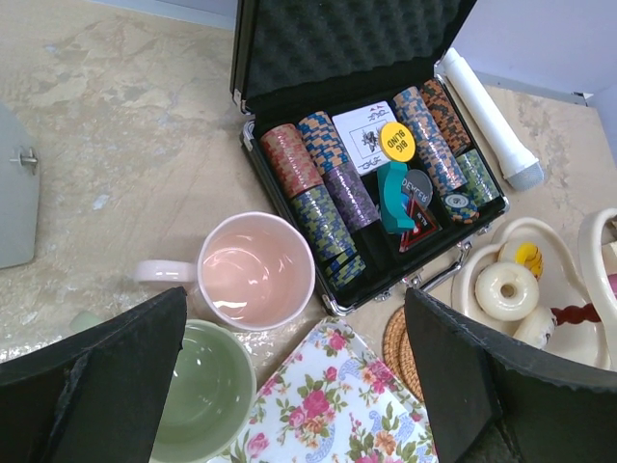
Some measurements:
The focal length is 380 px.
- nearest pick (the chip case at column 357, row 58, the point at column 579, row 136): The chip case at column 357, row 58
- Euclidean distance the chip case at column 357, row 58 to the pink cup at column 255, row 270: 25.2 cm
- estimated depth of the pink cup at column 255, row 270: 35.2 cm
- the point at column 435, row 88 depth from viewpoint: 47.2 cm
- estimated depth of the point at column 405, row 174: 42.0 cm
